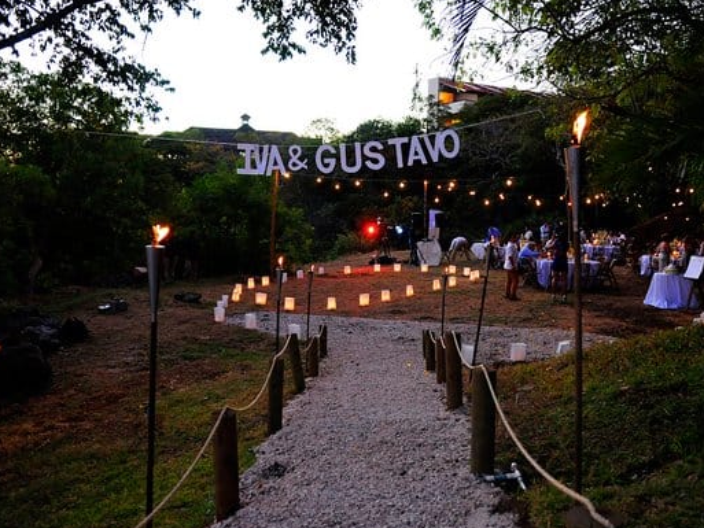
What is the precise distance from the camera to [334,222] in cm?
3372

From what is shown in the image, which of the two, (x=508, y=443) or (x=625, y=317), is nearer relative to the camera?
(x=508, y=443)

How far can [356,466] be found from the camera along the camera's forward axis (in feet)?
16.2

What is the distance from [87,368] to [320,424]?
548cm

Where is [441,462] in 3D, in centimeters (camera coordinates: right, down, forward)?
(76, 170, 491)

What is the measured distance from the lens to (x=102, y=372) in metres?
9.57

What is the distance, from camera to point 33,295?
1758 cm

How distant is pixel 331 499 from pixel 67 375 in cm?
686

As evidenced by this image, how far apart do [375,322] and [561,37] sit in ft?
26.2

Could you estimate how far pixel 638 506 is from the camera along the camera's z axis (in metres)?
3.22

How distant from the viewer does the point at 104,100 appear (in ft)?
32.9

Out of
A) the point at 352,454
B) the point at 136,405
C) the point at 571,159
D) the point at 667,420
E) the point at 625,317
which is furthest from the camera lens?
the point at 625,317

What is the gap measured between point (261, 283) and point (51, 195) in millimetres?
7062

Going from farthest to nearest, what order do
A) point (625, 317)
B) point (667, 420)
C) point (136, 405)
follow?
1. point (625, 317)
2. point (136, 405)
3. point (667, 420)

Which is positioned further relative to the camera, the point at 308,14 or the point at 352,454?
the point at 308,14

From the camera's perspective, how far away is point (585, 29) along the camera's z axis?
651cm

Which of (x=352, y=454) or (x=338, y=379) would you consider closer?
(x=352, y=454)

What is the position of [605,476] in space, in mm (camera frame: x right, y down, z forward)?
(1726, 1446, 3890)

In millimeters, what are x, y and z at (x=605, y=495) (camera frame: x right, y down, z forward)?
(1548, 1414, 3486)

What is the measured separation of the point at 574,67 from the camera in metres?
7.27

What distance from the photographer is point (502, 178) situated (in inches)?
1197

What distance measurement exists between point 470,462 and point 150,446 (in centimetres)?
263

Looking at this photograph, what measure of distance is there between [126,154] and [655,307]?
1577cm
